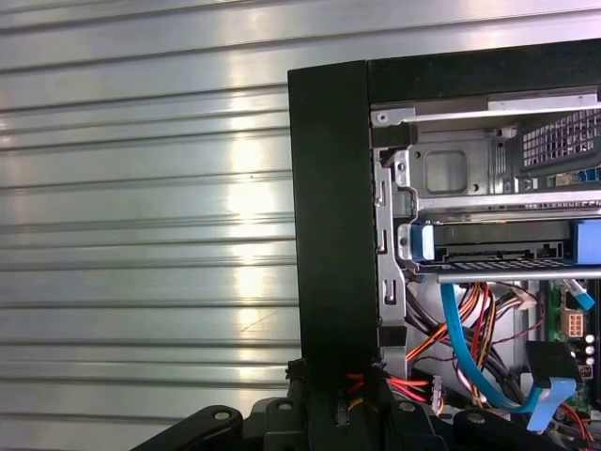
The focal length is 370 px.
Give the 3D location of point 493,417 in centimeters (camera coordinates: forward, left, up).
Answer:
(10.5, -5.5, -5.3)

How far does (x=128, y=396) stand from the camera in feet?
1.245

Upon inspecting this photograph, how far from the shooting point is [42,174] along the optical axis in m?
0.376

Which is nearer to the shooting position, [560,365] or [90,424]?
[560,365]

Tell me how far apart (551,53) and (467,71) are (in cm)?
3.4

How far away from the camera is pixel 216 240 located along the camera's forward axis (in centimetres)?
35.9

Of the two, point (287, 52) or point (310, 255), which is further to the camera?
point (287, 52)

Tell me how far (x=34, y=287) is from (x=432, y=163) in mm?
417

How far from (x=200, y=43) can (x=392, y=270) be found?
29.7 cm

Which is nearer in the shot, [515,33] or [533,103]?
[533,103]

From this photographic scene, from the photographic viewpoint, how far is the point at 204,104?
35.3 cm

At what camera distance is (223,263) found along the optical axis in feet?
1.178

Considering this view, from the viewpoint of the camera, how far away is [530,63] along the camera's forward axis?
15.5 cm

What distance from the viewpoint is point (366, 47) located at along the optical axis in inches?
13.10

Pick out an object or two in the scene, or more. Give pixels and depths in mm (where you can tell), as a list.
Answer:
- disk [487, 255]: 182 mm
- blue flat cable [461, 348]
- black case wall [327, 207]: 170 mm

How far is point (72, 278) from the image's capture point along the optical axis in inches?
14.91

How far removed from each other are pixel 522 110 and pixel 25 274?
17.99 inches

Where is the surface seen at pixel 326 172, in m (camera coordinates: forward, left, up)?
(0.169, -0.012, 0.026)
